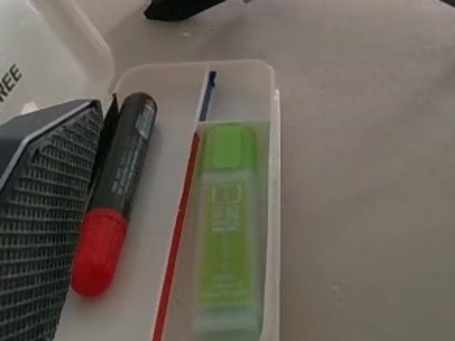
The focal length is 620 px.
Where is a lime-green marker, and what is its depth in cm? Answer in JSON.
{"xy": [228, 285], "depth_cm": 23.5}
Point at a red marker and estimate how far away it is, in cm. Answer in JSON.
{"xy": [106, 220], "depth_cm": 26.1}
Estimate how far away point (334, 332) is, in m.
0.220
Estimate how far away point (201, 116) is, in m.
0.351
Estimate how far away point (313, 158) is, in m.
0.311
